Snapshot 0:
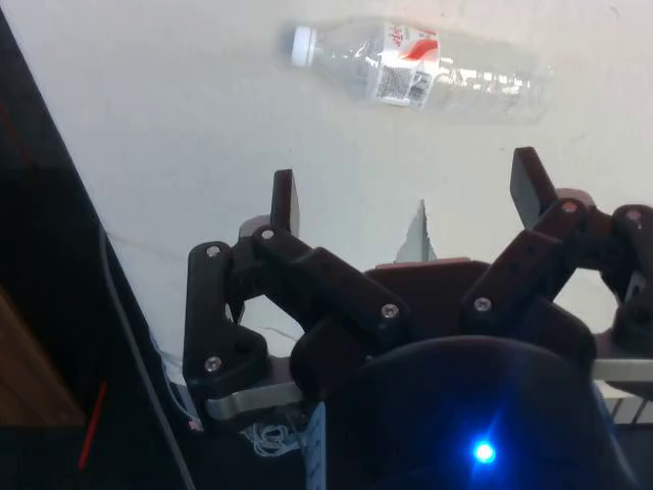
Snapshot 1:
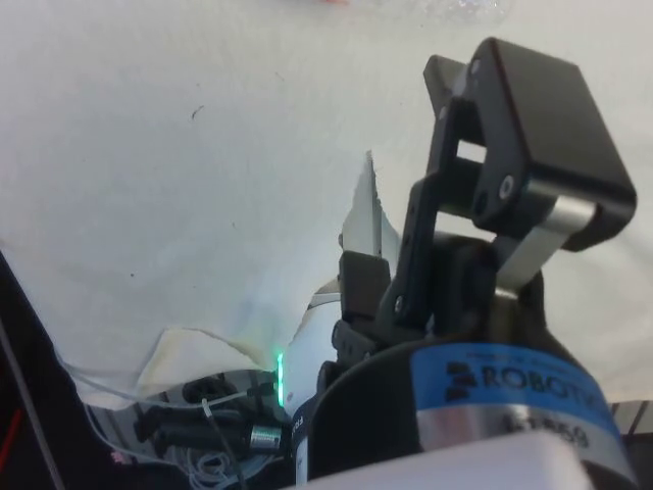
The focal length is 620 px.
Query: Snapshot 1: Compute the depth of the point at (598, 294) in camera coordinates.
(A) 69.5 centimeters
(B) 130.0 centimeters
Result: A
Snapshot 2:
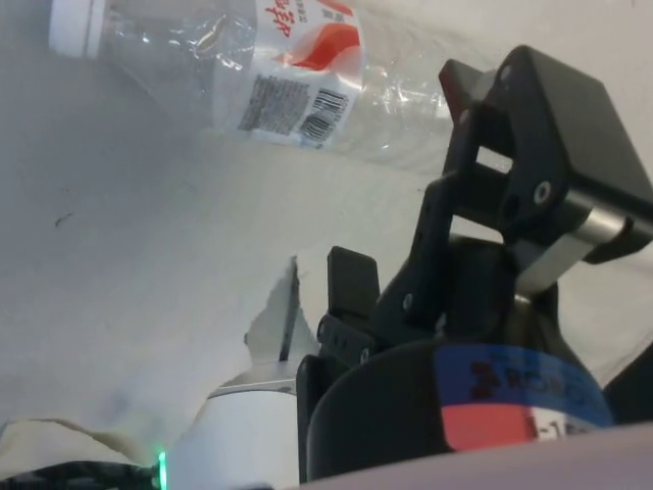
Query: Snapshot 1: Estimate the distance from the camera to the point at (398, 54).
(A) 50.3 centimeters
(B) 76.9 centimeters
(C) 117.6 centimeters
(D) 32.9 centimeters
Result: A
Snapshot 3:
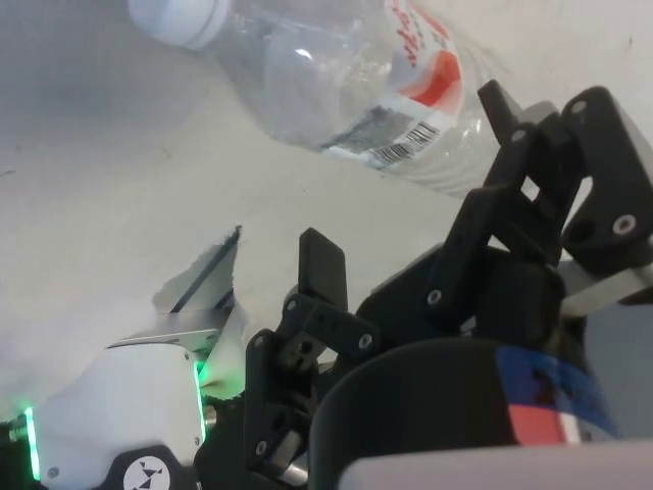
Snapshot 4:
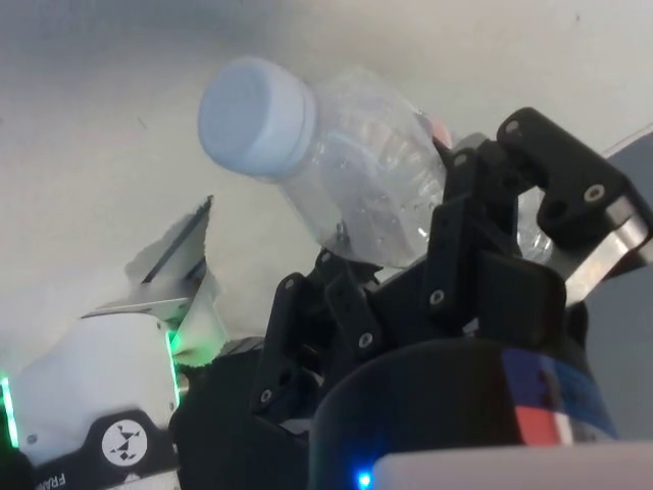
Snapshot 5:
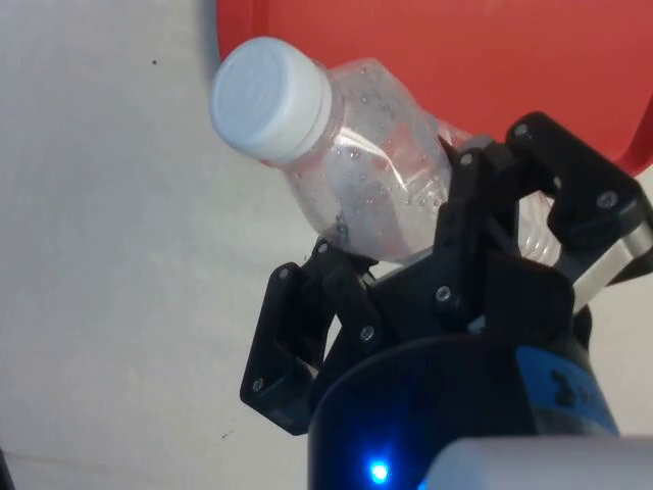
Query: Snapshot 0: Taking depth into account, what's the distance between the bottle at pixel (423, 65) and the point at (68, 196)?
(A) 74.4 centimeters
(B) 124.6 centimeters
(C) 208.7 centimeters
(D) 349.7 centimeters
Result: B
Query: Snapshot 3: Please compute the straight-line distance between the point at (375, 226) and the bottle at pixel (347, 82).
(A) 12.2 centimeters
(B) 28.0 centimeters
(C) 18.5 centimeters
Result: B
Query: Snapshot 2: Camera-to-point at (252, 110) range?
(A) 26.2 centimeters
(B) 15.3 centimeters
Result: A
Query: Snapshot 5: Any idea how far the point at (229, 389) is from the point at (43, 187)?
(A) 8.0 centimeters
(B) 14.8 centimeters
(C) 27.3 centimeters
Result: C
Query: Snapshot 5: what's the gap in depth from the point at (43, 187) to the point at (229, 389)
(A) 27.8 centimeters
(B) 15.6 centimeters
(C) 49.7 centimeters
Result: B
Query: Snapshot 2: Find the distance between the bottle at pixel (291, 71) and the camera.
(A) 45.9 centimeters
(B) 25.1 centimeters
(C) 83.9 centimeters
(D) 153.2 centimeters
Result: B
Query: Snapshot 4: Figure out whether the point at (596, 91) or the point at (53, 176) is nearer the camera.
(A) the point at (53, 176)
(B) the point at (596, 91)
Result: A
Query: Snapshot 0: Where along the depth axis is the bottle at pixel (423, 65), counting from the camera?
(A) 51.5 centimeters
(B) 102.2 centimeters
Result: A
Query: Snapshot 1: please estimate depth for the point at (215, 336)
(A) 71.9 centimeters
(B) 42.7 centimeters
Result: A
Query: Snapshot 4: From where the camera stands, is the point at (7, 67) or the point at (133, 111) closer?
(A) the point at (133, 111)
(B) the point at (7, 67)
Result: B
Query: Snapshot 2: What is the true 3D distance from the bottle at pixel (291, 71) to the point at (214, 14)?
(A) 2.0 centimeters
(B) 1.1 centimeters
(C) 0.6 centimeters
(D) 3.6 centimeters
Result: D
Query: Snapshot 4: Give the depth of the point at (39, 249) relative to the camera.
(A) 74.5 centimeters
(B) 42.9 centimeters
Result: B
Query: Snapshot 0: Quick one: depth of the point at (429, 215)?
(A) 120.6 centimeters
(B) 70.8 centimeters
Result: B
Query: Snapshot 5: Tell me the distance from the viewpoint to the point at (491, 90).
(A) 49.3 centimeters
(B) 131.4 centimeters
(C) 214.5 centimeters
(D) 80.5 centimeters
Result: A
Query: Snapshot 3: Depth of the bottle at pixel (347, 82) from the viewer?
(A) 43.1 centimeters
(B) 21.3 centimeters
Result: B
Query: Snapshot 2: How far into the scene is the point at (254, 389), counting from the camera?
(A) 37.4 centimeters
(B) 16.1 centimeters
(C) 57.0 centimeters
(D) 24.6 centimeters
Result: C
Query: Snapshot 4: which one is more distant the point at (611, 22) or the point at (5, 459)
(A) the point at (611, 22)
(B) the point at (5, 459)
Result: B
